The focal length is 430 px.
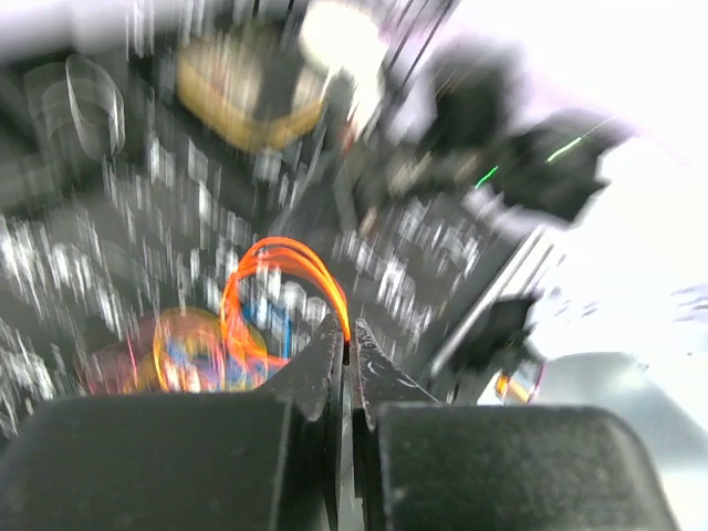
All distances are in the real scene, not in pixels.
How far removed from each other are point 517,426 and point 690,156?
735mm

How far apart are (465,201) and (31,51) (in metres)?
0.690

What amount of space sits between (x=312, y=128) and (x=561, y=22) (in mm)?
406

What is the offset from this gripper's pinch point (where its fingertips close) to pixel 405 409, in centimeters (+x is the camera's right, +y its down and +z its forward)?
(0.6, -0.8, -11.6)

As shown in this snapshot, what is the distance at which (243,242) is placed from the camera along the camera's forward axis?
614 millimetres

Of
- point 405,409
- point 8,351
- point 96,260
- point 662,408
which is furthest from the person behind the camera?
point 662,408

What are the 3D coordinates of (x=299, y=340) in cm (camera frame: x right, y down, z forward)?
(-7.6, 9.5, 57.9)

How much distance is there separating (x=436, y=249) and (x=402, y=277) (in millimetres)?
90

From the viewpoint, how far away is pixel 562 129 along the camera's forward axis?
0.345m

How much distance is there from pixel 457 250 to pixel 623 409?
1.253 ft

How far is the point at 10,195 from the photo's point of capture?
1.635ft

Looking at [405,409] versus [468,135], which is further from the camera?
[468,135]

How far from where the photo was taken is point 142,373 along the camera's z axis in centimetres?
49.8

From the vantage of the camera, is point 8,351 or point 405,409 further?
point 8,351

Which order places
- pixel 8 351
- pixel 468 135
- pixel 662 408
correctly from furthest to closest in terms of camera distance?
1. pixel 662 408
2. pixel 8 351
3. pixel 468 135

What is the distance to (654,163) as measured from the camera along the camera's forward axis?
623 mm

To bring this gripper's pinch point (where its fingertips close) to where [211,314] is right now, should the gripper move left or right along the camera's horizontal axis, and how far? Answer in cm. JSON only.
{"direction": "left", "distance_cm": 18.3}

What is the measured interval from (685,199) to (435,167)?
503mm

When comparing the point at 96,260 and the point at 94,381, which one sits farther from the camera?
the point at 96,260

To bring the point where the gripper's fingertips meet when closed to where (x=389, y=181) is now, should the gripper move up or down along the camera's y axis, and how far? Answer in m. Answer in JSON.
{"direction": "up", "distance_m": 0.096}

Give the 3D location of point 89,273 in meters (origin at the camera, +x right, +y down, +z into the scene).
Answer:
(-0.328, 0.005, 0.526)

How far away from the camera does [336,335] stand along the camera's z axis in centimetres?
11.6

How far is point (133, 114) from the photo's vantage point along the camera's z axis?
0.641 metres

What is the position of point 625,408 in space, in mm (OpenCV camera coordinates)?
(452, 233, 714)

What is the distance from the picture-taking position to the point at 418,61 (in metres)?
0.772

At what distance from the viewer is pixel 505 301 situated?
575 mm

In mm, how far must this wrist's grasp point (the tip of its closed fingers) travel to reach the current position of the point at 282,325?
445
